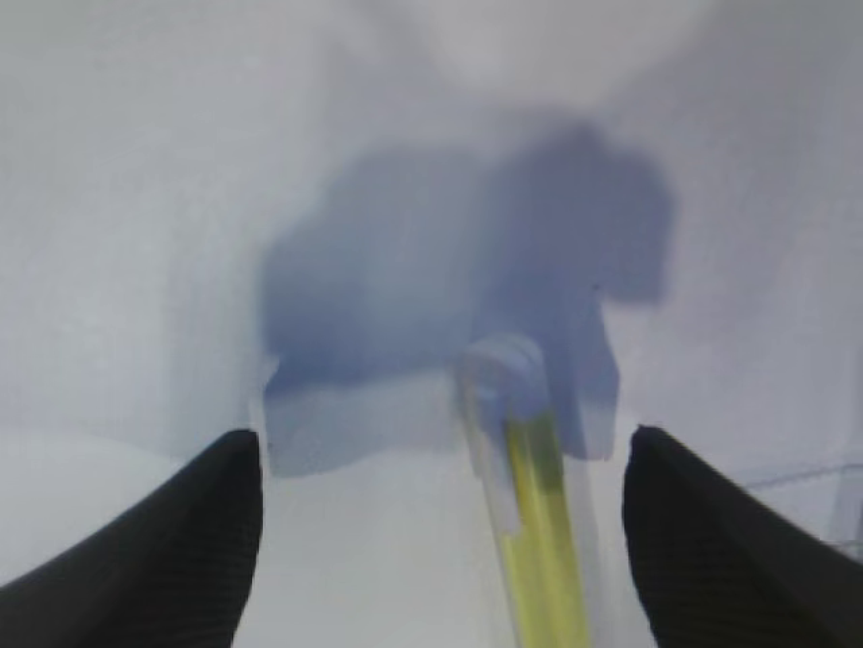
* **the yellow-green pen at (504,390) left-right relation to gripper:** right
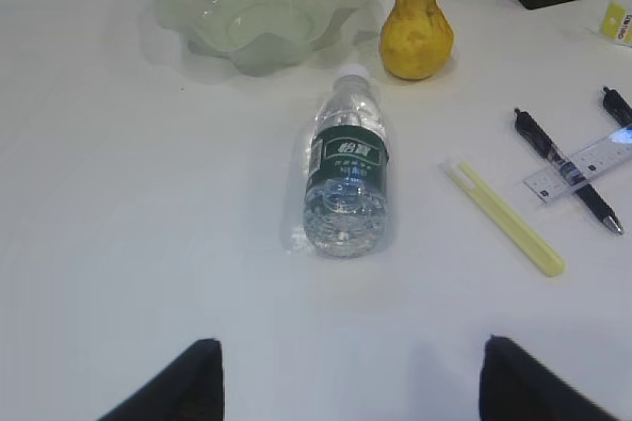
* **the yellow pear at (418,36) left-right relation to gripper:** right
